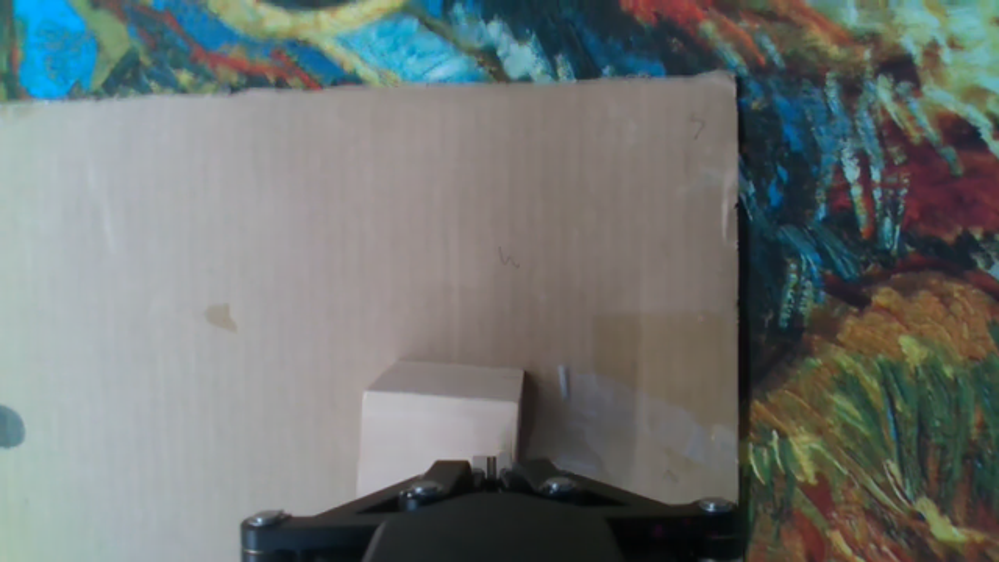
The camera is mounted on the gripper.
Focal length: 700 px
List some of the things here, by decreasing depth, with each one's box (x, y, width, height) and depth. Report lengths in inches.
1. beige cardboard box: [0, 75, 738, 487], 13.0 in
2. beige cardboard box: [357, 362, 167, 134], 10.5 in

